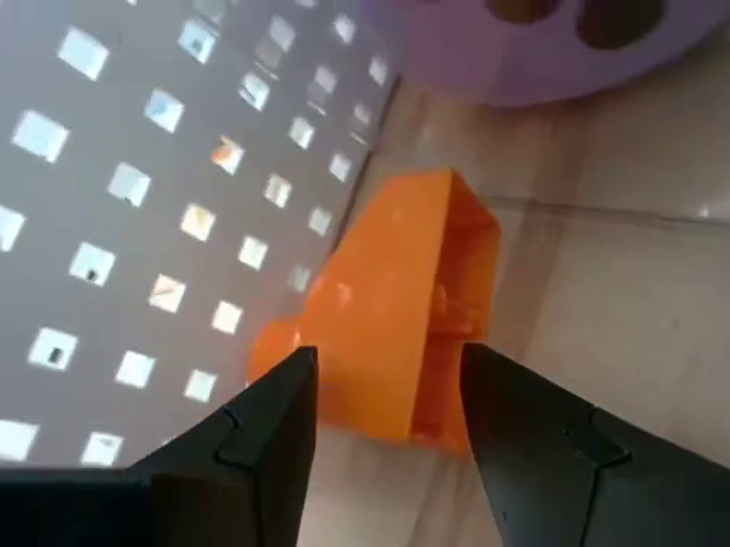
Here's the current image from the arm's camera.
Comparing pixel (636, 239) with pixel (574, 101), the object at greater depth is pixel (574, 101).
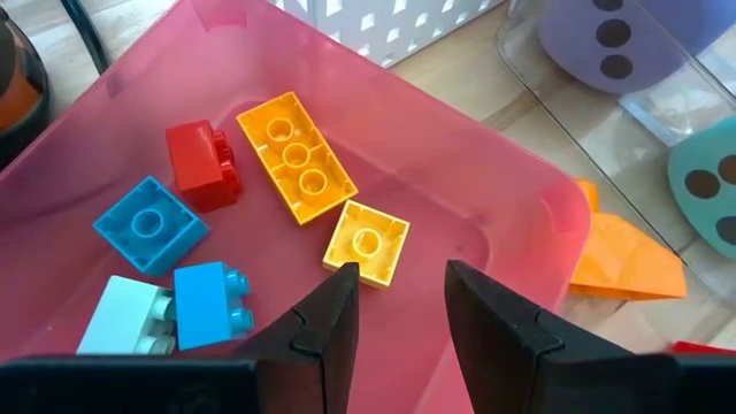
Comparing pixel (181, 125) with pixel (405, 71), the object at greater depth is pixel (405, 71).
